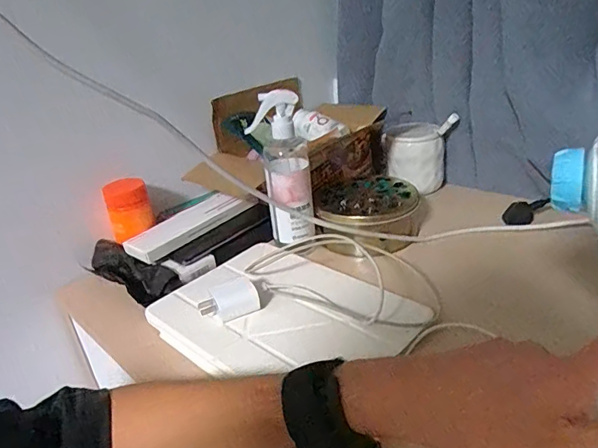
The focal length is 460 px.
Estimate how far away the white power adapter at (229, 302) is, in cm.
46.7
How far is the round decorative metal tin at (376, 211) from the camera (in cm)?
61.5
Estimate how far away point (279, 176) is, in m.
0.520
